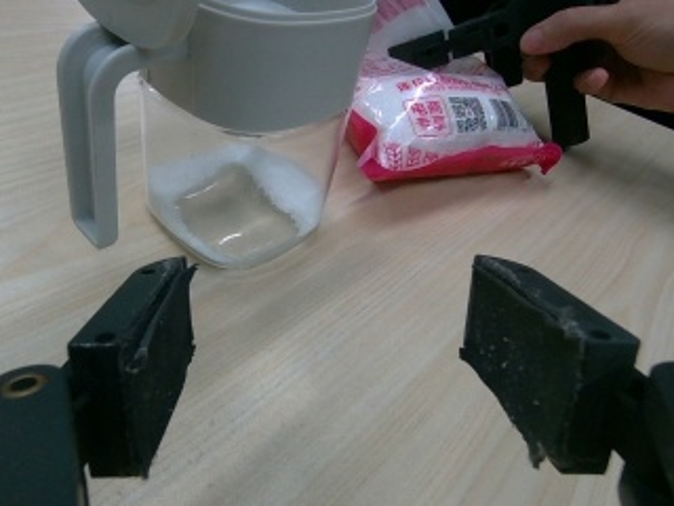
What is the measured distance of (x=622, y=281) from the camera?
10.02 inches

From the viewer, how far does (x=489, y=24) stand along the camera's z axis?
0.314 m

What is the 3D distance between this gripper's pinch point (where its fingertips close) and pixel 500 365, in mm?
42

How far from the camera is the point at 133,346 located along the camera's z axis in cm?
6.8

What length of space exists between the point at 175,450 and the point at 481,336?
0.316ft

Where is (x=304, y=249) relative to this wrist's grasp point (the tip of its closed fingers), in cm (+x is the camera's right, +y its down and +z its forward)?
(-1.5, -0.9, 10.0)

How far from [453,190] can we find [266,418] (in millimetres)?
189

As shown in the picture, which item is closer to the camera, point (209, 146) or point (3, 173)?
point (209, 146)

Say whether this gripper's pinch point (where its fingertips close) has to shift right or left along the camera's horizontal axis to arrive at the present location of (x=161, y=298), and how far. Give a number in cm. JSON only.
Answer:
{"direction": "left", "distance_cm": 3.1}

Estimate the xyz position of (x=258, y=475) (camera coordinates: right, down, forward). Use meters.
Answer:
(-0.024, 0.067, 0.135)

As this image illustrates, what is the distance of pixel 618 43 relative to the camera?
292 mm

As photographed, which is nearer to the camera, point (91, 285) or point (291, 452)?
point (291, 452)

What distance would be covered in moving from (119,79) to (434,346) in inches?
5.87

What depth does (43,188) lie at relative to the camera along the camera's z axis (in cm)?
20.4

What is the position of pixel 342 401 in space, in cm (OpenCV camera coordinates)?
(0.2, 5.2, 16.1)

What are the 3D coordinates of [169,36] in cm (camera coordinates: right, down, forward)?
(-4.5, -5.8, 11.8)

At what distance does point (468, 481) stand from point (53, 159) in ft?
0.773

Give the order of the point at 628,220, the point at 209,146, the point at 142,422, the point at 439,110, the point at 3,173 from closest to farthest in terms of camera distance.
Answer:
the point at 142,422 < the point at 209,146 < the point at 3,173 < the point at 439,110 < the point at 628,220

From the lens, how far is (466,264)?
0.234m

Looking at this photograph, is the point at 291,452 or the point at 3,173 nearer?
the point at 291,452

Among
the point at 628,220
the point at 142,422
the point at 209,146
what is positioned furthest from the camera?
the point at 628,220

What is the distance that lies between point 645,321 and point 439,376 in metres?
0.123

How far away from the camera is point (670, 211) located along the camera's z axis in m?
0.329

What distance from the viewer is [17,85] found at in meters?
0.266

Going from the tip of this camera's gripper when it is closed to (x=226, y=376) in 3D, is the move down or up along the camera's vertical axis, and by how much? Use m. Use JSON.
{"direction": "down", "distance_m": 0.036}

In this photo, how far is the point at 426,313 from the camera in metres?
0.202
